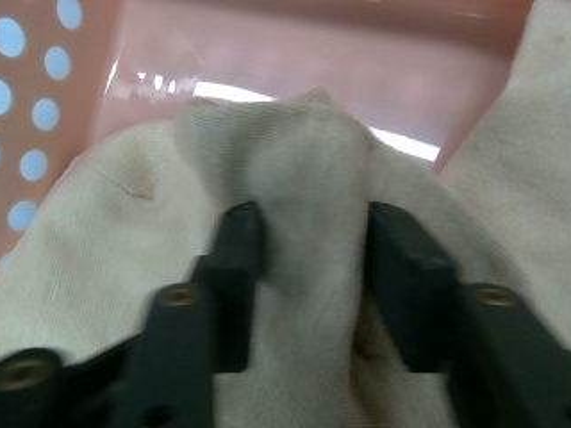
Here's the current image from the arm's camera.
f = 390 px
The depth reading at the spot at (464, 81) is 11.3 centimeters.
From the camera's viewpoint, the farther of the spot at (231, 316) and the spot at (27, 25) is the spot at (27, 25).
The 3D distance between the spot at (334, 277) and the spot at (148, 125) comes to 6.6 centimeters.
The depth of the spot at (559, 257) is 8.9 centimeters.
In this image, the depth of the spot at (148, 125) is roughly 10.9 centimeters.
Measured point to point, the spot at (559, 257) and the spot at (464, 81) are 5.6 centimeters apart.
